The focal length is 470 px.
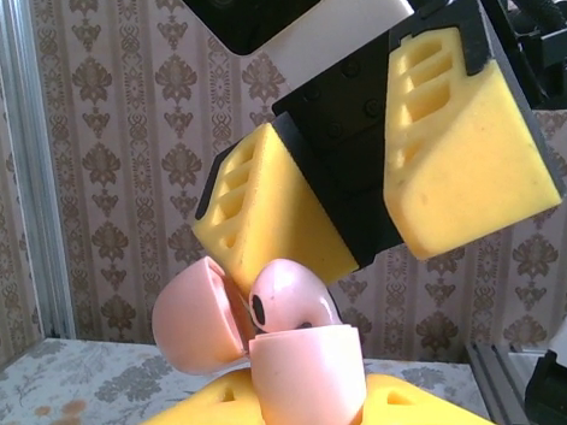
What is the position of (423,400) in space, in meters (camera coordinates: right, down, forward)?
(0.023, 0.031, 0.076)

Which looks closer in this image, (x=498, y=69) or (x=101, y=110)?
(x=498, y=69)

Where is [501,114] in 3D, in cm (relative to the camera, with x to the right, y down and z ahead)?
(4.1, -1.9, 8.7)

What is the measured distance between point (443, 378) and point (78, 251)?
646mm

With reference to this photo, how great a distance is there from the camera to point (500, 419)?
1.857 feet

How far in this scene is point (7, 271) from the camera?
77.8 centimetres

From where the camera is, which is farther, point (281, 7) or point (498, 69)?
point (281, 7)

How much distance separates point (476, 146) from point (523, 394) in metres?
0.654

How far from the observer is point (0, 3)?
73.4 cm

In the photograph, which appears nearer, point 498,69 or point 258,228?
point 498,69

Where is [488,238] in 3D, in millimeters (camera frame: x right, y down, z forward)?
(317, 41, 710)

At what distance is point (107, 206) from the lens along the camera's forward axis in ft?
2.670

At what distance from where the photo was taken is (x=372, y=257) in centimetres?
17.4

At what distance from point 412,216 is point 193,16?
718mm

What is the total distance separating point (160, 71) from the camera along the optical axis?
74.7 cm

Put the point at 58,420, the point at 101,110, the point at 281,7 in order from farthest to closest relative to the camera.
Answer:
1. the point at 101,110
2. the point at 58,420
3. the point at 281,7

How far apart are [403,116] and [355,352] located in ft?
0.171

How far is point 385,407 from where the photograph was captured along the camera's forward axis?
74 mm

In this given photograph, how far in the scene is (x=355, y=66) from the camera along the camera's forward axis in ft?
0.500

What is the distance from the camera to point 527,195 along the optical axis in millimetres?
90

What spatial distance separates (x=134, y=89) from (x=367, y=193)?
0.674m

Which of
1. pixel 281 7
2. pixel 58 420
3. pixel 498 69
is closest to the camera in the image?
pixel 498 69

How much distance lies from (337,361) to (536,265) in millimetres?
741
